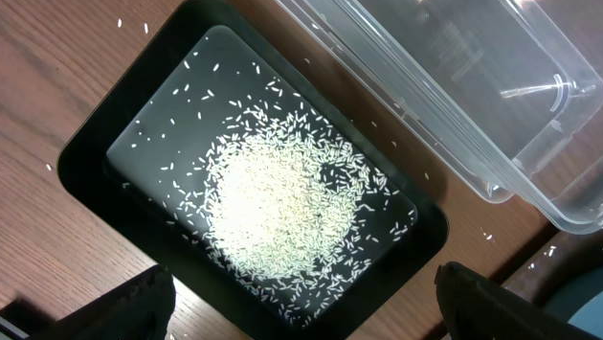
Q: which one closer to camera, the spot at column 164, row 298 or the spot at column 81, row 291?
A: The spot at column 164, row 298
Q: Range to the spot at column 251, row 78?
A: 260 millimetres
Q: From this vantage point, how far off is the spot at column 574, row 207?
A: 284 millimetres
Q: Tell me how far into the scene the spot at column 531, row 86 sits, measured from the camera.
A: 264 millimetres
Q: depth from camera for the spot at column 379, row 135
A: 272 millimetres
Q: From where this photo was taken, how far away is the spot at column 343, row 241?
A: 286 millimetres
